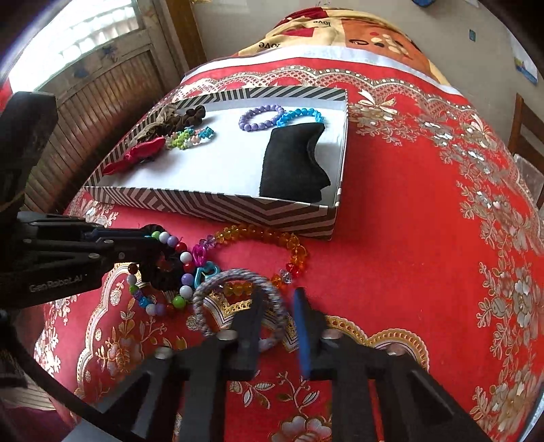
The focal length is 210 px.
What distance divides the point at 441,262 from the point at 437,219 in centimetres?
4.3

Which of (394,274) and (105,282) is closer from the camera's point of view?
(394,274)

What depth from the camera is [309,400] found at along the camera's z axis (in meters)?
0.10

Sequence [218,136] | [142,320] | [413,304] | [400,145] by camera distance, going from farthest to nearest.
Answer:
[218,136] > [400,145] > [142,320] > [413,304]

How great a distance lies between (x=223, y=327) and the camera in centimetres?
12.6

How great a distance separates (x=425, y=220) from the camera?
0.474 feet

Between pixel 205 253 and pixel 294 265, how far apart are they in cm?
6.5

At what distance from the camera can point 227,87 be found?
0.33 metres

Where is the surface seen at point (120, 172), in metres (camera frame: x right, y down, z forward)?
(-0.242, -0.110, 0.255)

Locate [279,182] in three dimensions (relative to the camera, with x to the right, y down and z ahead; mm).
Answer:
(4, -42, 145)

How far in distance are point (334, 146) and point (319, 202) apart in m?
0.10

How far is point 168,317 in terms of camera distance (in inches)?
5.30

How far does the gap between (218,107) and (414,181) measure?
0.32 meters

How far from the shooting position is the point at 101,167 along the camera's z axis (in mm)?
225

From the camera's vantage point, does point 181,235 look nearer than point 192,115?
Yes

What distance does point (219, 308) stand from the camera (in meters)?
0.13

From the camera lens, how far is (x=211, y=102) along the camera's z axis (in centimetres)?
29.0
